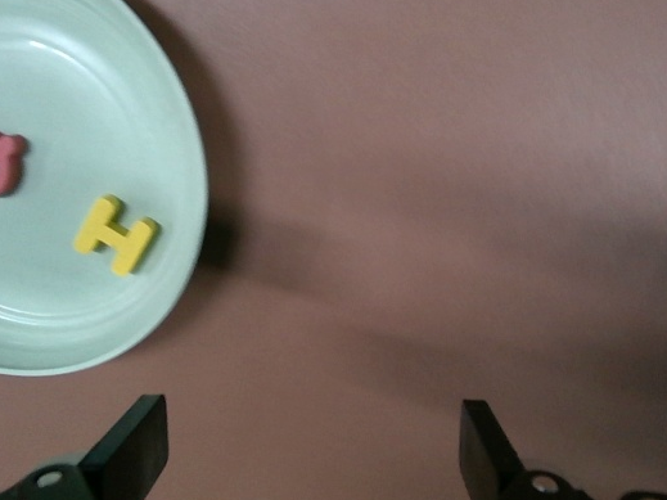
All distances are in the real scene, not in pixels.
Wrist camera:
- Between pixel 269,274 and pixel 166,474, how far is it?
- 0.143 m
- Between pixel 379,148 and pixel 613,465, how far is it?
- 0.219 m
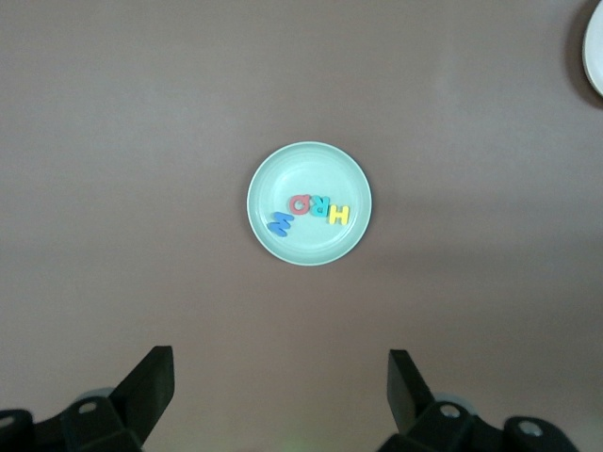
- Between pixel 533,143 and pixel 262,331, how far is it?
- 0.564 m
- Between pixel 269,152 and pixel 256,428, how far is it?
- 0.514 m
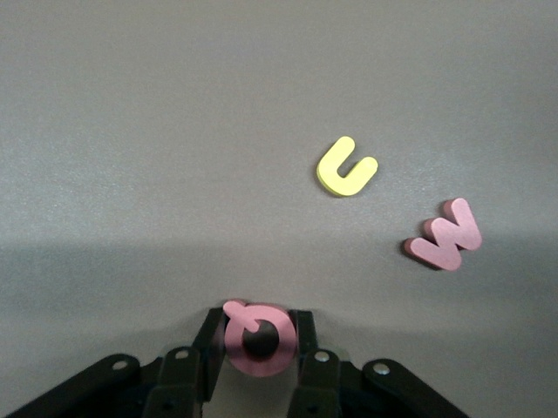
- Between pixel 510,356 and pixel 309,275, how far is it?
- 0.106 m
- Between pixel 484,100 and pixel 325,61, how far is it?
- 0.083 m
